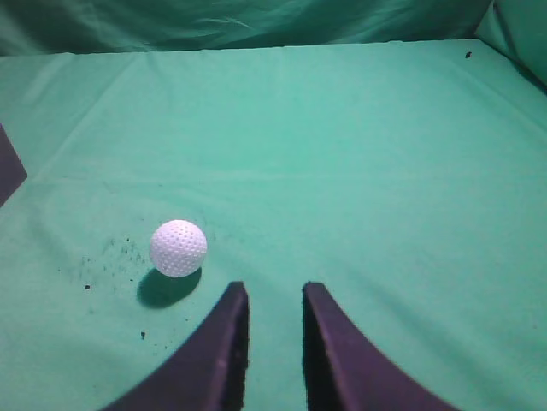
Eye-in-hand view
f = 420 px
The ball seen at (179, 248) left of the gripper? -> yes
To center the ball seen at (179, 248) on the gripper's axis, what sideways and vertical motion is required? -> left: 58 millimetres, down: 75 millimetres
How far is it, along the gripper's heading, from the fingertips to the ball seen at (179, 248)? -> 135 millimetres
